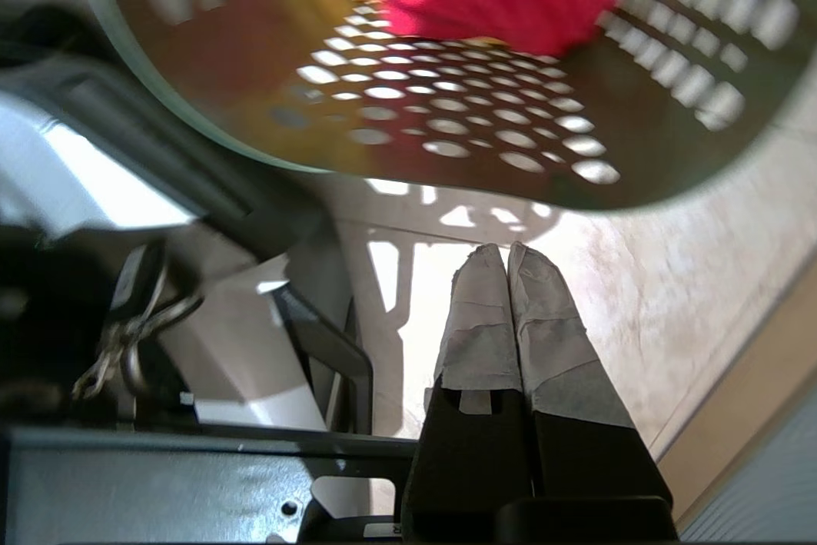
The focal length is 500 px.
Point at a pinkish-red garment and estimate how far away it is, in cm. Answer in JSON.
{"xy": [543, 25], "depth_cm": 37.0}
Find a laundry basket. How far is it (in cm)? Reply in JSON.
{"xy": [601, 129], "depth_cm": 29.8}
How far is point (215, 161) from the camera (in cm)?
36.6
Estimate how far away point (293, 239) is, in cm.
38.6
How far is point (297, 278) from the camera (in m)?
0.383
